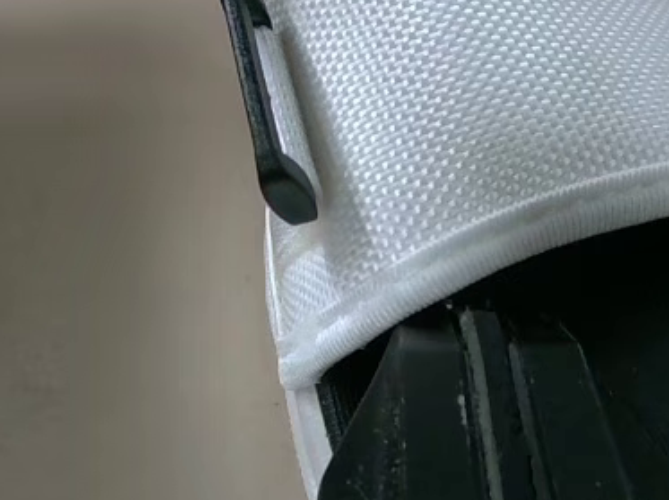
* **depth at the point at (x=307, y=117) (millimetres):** 100
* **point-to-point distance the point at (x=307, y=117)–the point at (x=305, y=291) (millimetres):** 25
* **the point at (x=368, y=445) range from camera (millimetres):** 64
